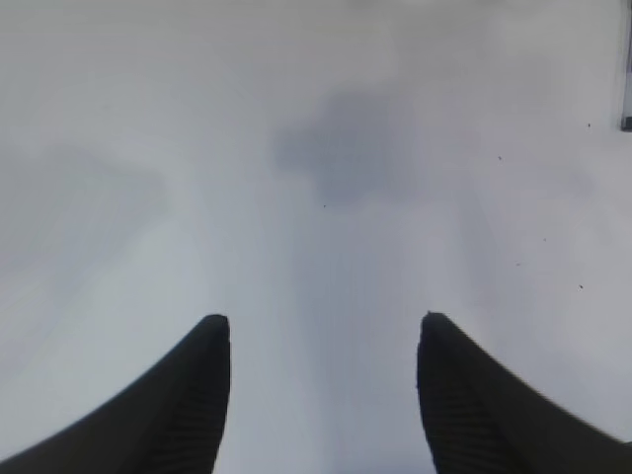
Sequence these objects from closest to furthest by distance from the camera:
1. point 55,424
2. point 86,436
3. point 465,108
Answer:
point 86,436 → point 55,424 → point 465,108

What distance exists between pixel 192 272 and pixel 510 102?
0.721ft

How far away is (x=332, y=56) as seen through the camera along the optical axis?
291mm

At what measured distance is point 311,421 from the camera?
285mm

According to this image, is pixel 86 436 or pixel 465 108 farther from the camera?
pixel 465 108

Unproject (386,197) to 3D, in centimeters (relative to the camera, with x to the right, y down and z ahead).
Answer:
(4.3, -1.4, 29.4)

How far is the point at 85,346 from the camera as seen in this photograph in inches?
10.61

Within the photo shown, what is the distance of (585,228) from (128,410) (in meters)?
0.31

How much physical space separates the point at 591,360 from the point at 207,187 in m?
0.26

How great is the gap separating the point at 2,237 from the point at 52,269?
0.102ft

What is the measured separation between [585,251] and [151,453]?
12.22 inches

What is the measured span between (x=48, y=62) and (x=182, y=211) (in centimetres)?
10.8

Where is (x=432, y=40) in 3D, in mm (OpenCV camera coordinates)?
(71, -110, 300)

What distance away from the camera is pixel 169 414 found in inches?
3.03

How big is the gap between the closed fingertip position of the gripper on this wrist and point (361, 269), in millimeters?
173

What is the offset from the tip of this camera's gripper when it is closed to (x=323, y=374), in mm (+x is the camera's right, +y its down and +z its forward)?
(2, 59, 166)

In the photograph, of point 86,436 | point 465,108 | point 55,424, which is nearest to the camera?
point 86,436

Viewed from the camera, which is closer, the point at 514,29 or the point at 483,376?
the point at 483,376

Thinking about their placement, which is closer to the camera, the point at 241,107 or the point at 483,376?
the point at 483,376

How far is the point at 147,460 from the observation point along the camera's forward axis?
0.07 metres

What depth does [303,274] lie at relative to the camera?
286mm

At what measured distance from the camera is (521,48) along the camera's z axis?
30.7 centimetres

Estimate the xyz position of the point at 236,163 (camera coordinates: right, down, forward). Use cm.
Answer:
(-4.6, -3.3, 28.3)

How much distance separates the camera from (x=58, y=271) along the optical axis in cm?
26.9

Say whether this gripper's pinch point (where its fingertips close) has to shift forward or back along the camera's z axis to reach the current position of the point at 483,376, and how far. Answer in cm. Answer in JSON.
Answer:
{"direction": "back", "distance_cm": 3.3}

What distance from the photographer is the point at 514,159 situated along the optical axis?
305 millimetres

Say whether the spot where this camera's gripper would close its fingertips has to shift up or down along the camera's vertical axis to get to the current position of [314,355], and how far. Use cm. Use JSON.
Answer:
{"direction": "down", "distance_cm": 4.7}
